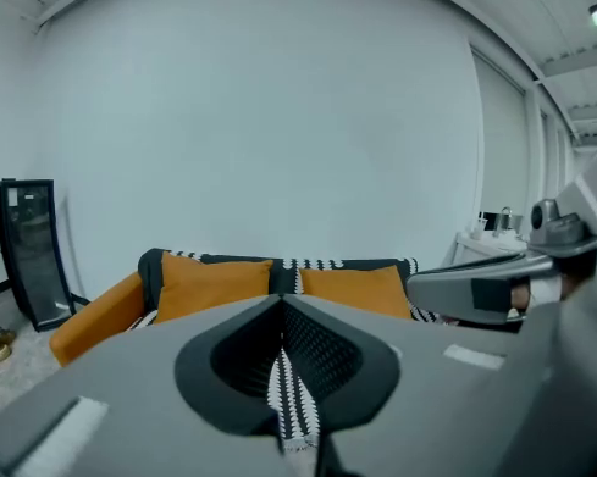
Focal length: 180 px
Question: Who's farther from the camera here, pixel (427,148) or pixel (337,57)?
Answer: pixel (427,148)

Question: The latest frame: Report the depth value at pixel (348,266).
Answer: around 0.953m

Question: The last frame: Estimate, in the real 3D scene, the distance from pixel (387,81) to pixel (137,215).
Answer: around 1.617m

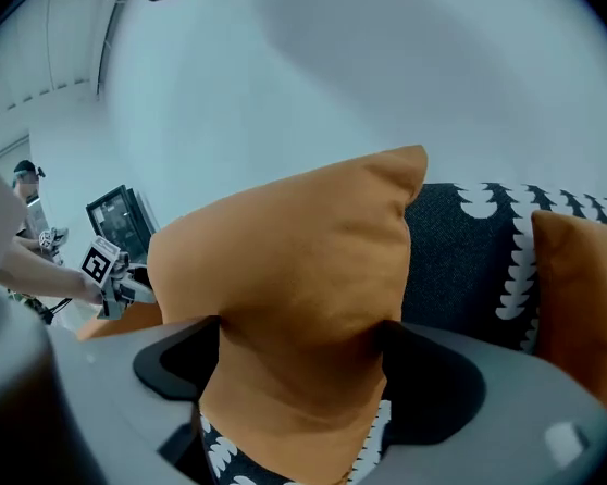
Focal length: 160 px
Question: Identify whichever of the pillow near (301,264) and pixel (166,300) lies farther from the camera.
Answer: pixel (166,300)

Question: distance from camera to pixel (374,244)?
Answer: around 0.091m

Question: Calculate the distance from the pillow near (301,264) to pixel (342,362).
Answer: around 0.071m

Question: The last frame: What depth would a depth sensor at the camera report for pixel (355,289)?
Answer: around 0.092m

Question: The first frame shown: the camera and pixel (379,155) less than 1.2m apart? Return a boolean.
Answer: true

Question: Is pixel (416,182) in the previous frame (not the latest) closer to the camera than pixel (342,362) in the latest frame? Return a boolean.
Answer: false

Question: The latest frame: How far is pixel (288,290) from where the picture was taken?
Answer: around 0.077m

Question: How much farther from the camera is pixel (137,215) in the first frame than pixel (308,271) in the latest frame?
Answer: 0.745m

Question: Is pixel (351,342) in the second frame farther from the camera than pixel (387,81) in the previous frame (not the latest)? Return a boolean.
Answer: false

